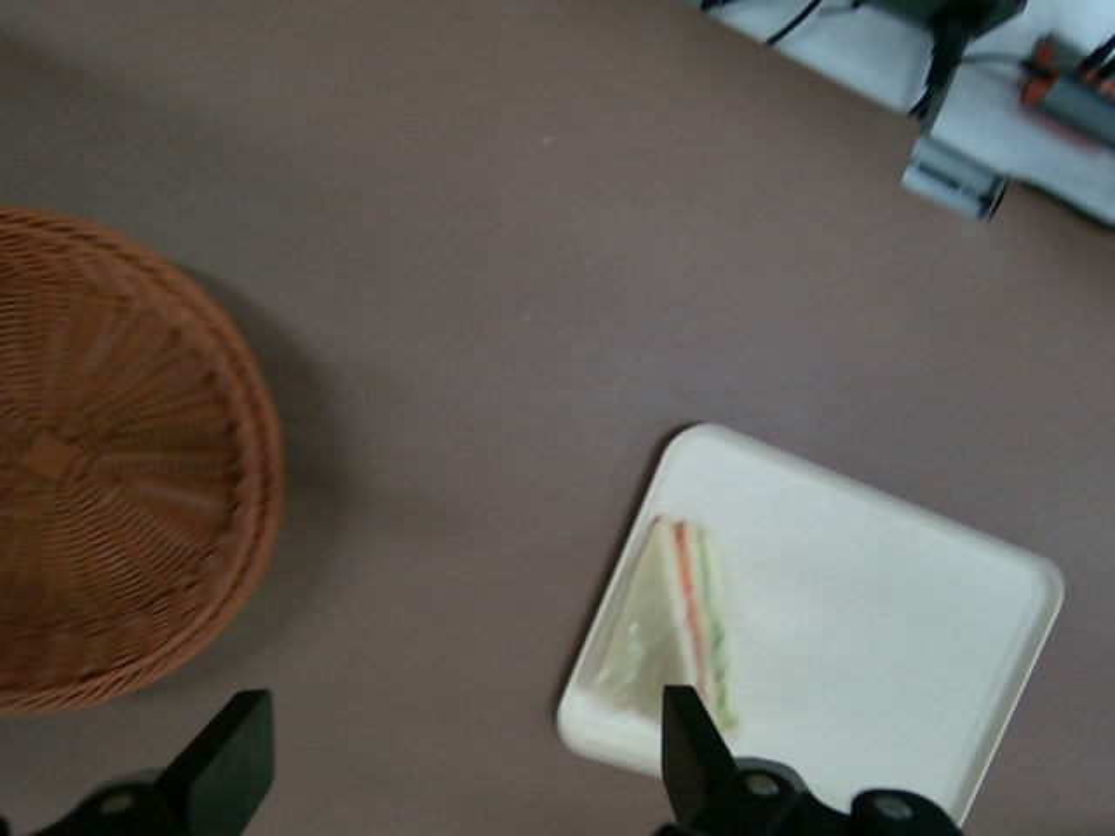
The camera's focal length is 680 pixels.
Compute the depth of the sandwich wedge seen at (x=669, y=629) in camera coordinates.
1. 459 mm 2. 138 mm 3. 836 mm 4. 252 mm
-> 1
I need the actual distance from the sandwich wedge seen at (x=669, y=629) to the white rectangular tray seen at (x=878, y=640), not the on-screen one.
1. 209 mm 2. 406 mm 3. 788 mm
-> 1
